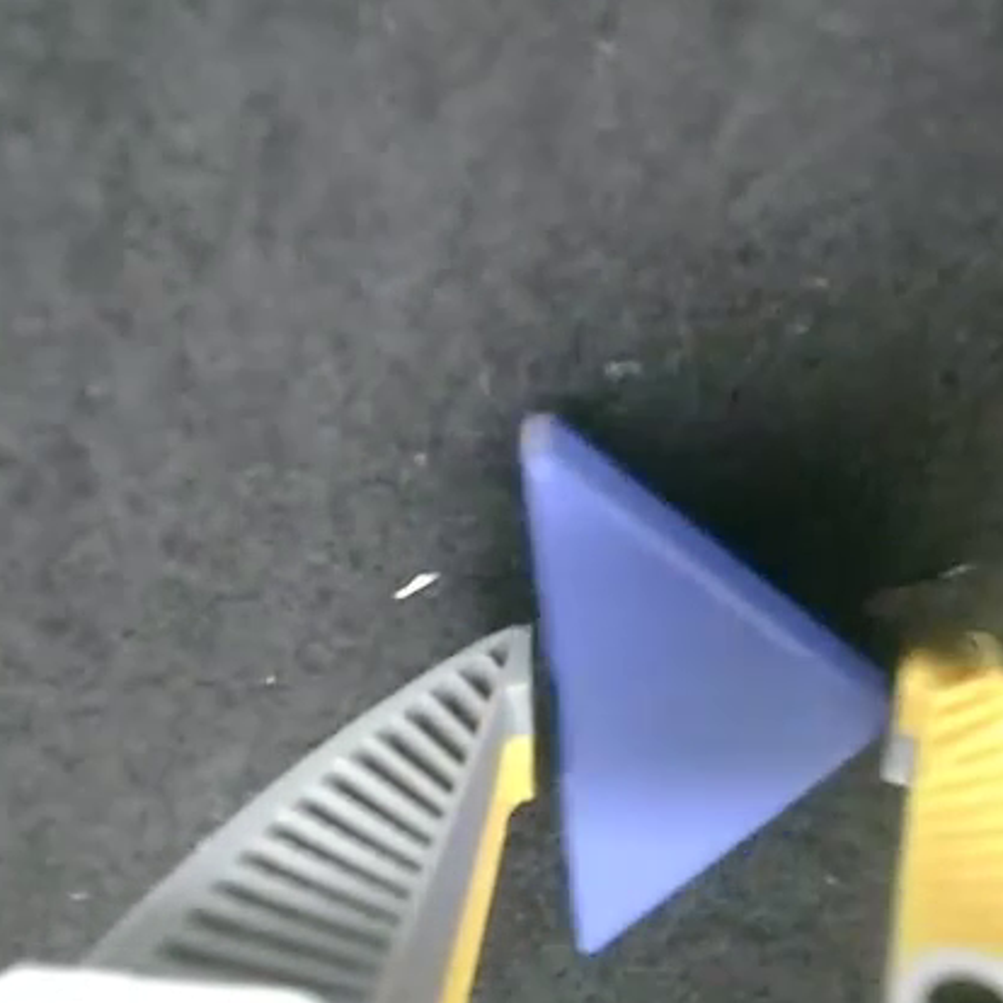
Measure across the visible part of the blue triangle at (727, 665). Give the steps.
Physical span ≈ 2.9 cm
Edge pixels: (554, 685), (850, 651)
Span in pixels = √((850 − 554)² + (685 − 651)²) = 298 px
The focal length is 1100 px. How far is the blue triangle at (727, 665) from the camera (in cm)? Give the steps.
Depth = focal length × physical span ÷ span in pixels = 1100 × 2.9 ÷ 298 = 10.7 cm
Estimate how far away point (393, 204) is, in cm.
8.6
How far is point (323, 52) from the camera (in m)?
0.080
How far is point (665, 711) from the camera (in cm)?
10.7
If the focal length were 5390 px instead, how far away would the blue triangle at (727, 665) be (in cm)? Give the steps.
Depth = focal length × physical span ÷ span in pixels = 5390 × 2.9 ÷ 298 = 52.5 cm
